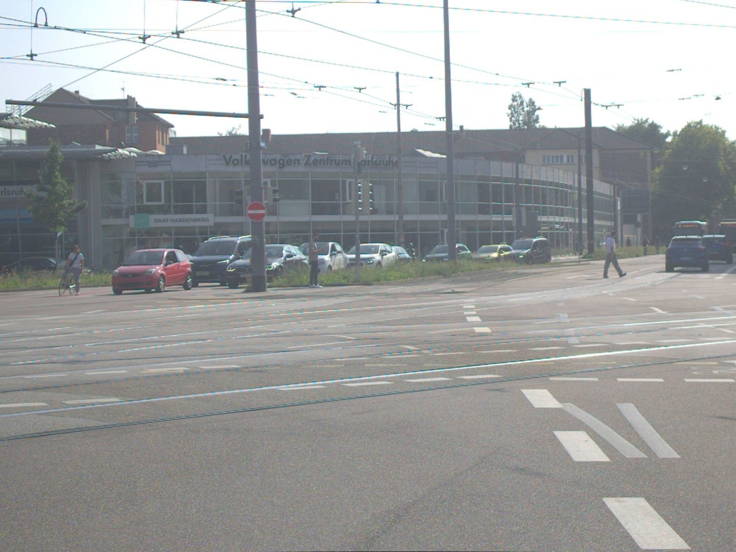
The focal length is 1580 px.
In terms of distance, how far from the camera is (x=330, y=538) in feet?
27.3

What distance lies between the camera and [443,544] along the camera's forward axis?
8.16 metres

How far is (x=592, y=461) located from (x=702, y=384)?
524 cm

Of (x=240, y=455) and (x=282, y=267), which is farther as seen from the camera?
(x=282, y=267)

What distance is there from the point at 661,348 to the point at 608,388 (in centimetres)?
518

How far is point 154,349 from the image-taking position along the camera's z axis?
879 inches

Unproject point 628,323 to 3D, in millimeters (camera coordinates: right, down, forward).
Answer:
(4373, 785, 26449)

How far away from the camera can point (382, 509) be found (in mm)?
9123

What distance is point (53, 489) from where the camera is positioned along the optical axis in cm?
980

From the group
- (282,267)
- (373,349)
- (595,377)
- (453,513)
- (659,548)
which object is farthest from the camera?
(282,267)

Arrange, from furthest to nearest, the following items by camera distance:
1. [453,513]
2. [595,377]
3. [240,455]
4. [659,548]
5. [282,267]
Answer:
1. [282,267]
2. [595,377]
3. [240,455]
4. [453,513]
5. [659,548]

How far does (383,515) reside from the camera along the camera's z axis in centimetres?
888

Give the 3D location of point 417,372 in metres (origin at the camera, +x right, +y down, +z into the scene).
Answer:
(0.55, 1.06, 17.49)

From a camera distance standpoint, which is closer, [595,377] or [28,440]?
[28,440]

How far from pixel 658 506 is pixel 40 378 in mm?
9929

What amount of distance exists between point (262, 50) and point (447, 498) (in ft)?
128

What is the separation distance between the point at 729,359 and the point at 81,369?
25.3 feet

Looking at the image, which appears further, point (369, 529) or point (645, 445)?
point (645, 445)

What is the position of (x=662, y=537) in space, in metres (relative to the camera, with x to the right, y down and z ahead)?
(1.55, 1.37, 8.29)

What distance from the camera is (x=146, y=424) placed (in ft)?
42.6

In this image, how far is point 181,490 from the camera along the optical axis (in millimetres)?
9762

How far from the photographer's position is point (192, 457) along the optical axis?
11114mm

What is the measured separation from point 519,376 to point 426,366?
1.64 m
